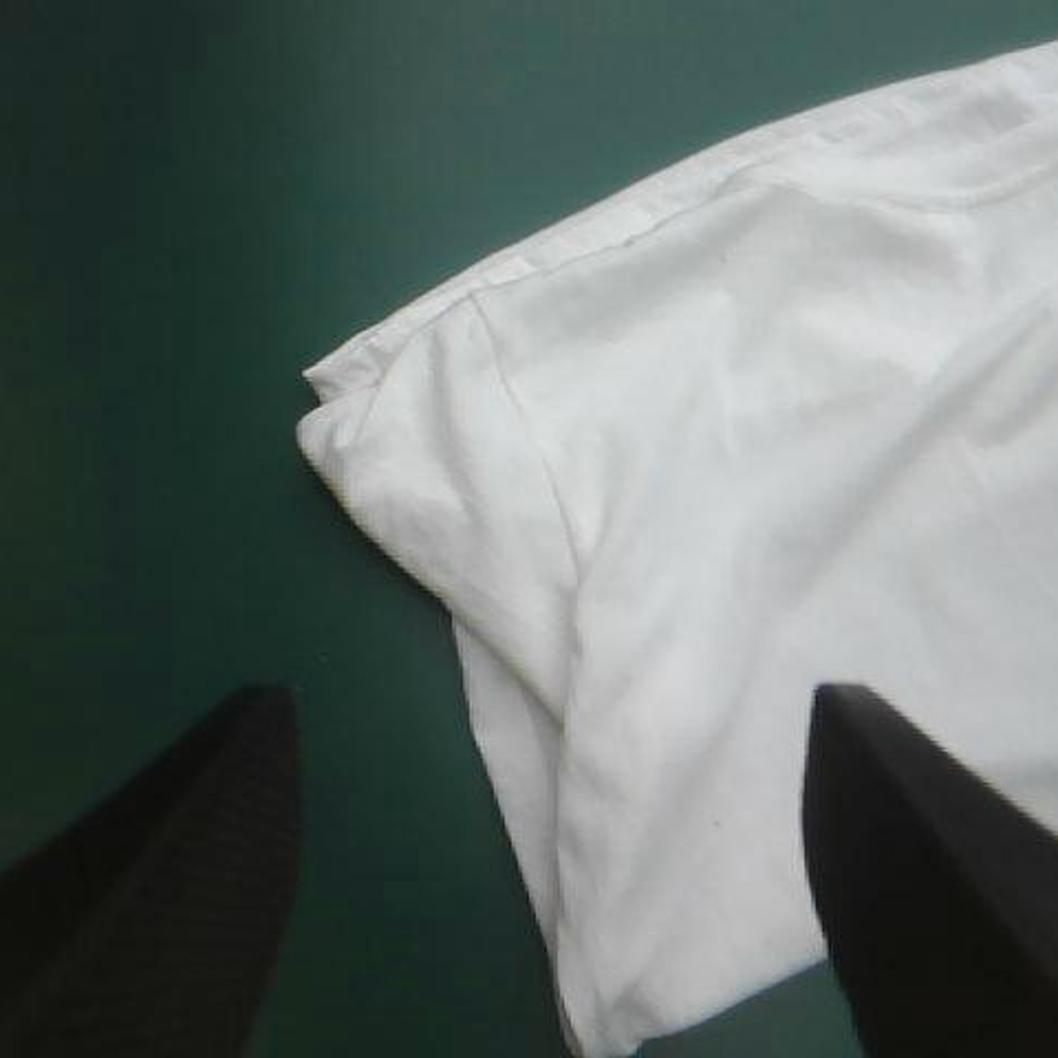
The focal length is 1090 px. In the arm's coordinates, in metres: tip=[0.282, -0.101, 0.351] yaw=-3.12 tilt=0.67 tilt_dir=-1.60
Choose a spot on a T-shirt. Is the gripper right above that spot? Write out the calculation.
T-shirt: at (880, 397)
Going straight down, the gripper lands at: (534, 804)
Gap right in the picture ≈ 0.137 m
Gap up in the picture ≈ 0.146 m
Picture right, in the arm's axes = (cos(yaw), sin(yaw)) = (cos(-3.12), sin(-3.12)) = (-1.000, -0.022)
Picture up, in the arm's axes = (-sin(yaw), cos(yaw)) = (0.022, -1.000)
Move = gap right × picture right + gap up × picture up = 0.137 × (-1.000, -0.022) + 0.146 × (0.022, -1.000) = (-0.134, -0.149) m
Goal = tip + move = (0.282, -0.101) + (-0.134, -0.149) = (0.148, -0.250) m
Distance to move = √((-0.134)² + (-0.149)²) = 0.200 m
Lined up (within 0.02 m)? 0.200 ≥ 0.02, so no
